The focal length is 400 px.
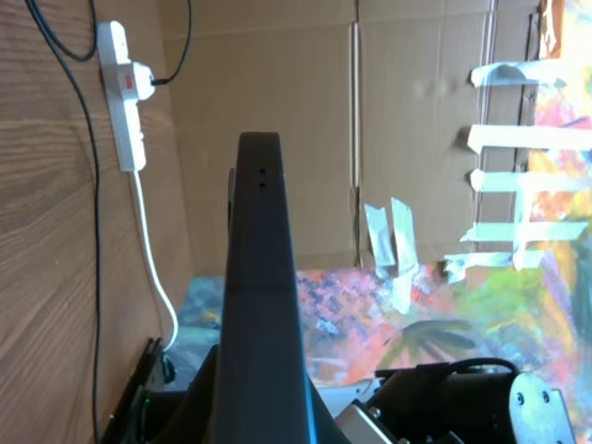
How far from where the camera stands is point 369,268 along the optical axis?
43.56 inches

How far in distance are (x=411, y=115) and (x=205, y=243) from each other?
1.987ft

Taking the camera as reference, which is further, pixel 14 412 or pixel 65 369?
pixel 65 369

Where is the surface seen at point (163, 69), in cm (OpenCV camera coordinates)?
(-29.9, -34.3, 87.5)

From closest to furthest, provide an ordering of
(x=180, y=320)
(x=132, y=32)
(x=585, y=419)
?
(x=132, y=32) < (x=180, y=320) < (x=585, y=419)

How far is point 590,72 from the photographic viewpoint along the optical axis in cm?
100.2

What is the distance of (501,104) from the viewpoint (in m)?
1.003

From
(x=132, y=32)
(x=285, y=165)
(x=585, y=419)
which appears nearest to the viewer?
(x=132, y=32)

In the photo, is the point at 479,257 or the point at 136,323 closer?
the point at 136,323

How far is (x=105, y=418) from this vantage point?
466 mm

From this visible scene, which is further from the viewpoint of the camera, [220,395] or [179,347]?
[179,347]

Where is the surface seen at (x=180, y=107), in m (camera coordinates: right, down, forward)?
(-0.277, -0.273, 0.937)

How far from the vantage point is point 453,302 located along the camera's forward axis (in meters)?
1.164

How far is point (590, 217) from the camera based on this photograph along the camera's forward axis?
112.0 cm

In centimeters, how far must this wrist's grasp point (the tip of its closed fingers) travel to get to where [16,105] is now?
36.6

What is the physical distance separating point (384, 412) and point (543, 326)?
1.128 m

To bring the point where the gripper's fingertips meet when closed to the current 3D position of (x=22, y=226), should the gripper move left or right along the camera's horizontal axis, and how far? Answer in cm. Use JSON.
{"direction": "left", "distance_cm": 23.1}

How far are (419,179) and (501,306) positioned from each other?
45.7 cm

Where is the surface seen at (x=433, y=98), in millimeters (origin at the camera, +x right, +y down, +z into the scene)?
(324, -295, 984)

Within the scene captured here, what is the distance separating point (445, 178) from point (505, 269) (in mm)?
322

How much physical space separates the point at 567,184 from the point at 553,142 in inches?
4.83

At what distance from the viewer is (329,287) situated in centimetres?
111.8

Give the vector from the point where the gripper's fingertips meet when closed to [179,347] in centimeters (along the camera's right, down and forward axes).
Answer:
(-32.0, 31.9, 100.7)

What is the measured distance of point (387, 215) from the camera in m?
1.064

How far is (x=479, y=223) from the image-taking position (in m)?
1.094

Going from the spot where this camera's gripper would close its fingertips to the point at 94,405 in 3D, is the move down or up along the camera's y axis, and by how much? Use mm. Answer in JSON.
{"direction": "down", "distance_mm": 177}

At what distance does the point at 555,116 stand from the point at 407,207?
40.8cm
